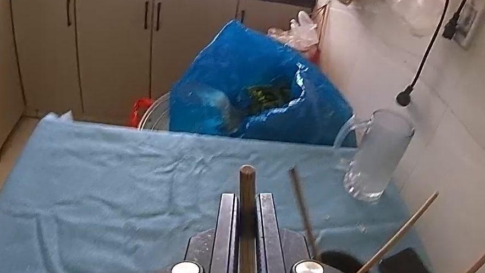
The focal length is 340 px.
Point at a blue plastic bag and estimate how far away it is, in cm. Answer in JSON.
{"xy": [211, 102], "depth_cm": 84.7}
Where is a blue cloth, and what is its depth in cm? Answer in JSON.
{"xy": [95, 208], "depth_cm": 45.8}
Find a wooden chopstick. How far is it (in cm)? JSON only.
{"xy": [407, 225], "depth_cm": 32.6}
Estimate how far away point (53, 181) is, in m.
0.476
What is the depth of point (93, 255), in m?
0.394
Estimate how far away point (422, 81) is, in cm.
71.5
